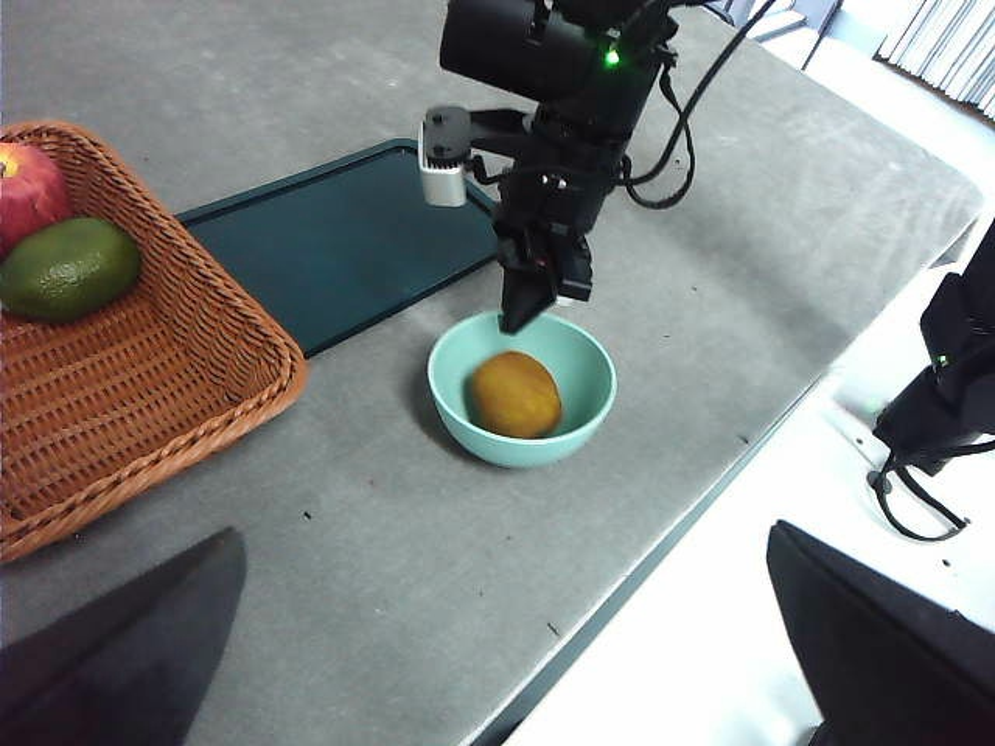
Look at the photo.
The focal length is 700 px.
Distance, please: fingertips to the mint-teal bowl @ (x=445, y=387). Give it in m. Answer in JSON.

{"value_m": 0.342}

Looking at this frame, how far are the fingertips from the orange-brown fruit @ (x=515, y=393)? Give it in m. Answer in JSON.

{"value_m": 0.334}

How far do I need to slide sideways to line up with the wicker basket @ (x=109, y=387)? Give it in m. Answer in JSON. Positive means right.

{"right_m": -0.243}

